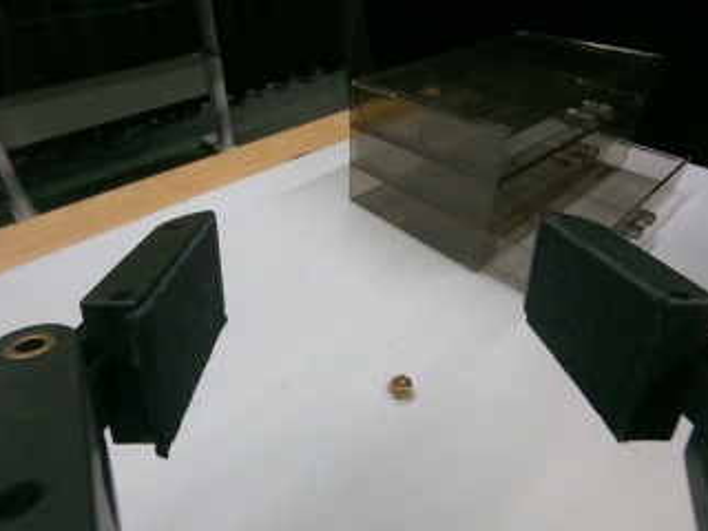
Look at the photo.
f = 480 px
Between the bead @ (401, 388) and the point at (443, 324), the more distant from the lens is the point at (443, 324).
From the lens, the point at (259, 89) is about 2.492m away.
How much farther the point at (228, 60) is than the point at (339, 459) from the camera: 2.053m.
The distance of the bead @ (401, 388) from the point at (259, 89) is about 2.499m.
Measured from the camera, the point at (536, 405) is 0.253m away.
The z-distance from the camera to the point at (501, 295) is 0.323m.
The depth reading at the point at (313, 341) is 0.287m.
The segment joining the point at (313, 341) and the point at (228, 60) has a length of 2.318m.
